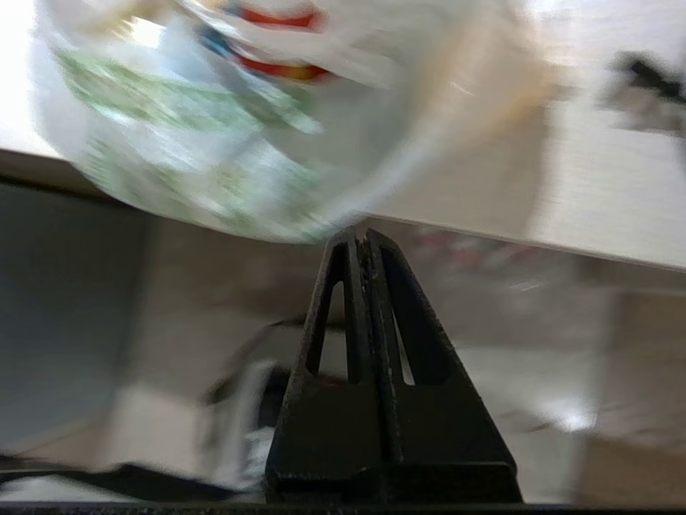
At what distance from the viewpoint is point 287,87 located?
1.126 feet

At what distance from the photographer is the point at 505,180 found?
37.6 cm

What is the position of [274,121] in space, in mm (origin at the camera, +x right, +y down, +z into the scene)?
(-50, -99, 338)

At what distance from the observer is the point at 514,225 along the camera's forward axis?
14.64 inches

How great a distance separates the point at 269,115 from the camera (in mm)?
338

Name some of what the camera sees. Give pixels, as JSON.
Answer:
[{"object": "bag", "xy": [219, 121]}]

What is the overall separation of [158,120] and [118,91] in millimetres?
32

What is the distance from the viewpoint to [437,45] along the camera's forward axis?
0.281 meters

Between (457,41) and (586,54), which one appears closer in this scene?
(457,41)

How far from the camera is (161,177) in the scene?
317 millimetres

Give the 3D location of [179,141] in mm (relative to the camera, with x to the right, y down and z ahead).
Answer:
(-116, -81, 322)

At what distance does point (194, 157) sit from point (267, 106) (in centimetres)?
6.6

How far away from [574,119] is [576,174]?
42 millimetres

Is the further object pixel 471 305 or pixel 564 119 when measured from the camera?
pixel 471 305

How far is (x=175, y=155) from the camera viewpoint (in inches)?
12.58

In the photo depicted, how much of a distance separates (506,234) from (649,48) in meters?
0.170

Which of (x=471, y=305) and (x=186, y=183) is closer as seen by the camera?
(x=186, y=183)

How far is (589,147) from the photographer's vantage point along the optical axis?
361 millimetres
